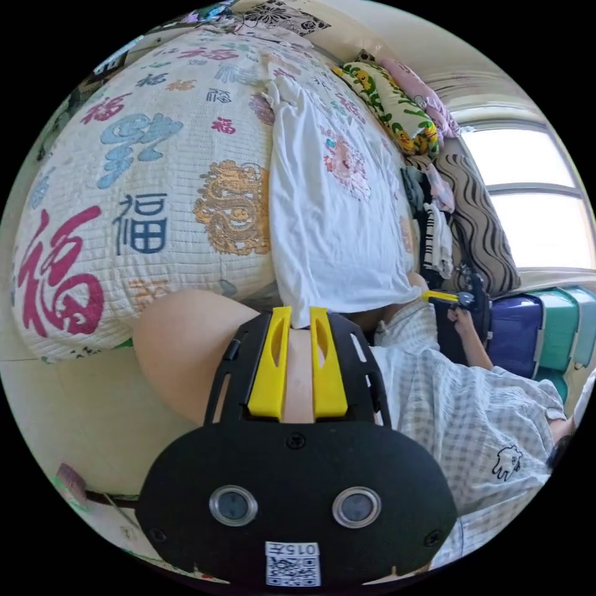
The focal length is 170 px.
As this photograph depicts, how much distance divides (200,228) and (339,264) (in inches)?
11.21

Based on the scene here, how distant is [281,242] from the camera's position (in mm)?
284

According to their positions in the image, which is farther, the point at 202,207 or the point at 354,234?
the point at 354,234

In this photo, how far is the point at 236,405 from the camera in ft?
0.198

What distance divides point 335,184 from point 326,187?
51 millimetres

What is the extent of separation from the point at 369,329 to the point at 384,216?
1.308 feet

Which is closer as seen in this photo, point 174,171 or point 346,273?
point 174,171

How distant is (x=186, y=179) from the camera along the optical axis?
187 millimetres

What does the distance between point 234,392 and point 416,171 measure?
1342mm

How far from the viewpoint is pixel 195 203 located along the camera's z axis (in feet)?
0.662

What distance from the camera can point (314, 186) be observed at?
0.332 m

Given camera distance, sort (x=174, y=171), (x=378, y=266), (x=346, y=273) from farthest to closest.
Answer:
1. (x=378, y=266)
2. (x=346, y=273)
3. (x=174, y=171)

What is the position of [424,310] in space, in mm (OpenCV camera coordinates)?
(423, 20, 514)

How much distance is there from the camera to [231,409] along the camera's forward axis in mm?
58

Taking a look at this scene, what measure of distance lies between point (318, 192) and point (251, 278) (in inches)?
9.59

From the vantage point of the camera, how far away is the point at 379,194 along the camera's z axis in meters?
0.523

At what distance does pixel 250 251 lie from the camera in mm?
261

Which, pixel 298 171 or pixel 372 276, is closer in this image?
pixel 298 171

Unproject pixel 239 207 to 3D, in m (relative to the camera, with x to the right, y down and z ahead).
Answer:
(-0.099, -0.156, 0.245)

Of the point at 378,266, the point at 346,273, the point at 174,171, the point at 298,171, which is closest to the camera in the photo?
the point at 174,171

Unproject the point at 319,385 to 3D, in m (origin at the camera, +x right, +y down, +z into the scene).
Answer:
(0.008, 0.034, 0.070)

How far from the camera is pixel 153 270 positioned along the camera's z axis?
0.176 m

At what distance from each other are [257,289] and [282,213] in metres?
0.145
